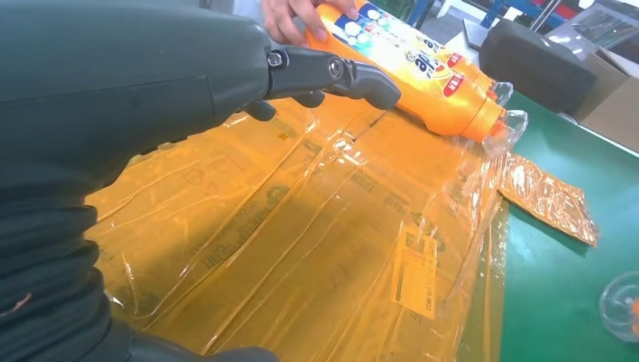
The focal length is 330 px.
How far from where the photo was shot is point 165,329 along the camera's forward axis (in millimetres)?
164

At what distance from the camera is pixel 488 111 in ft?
1.35

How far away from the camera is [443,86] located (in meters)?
0.40
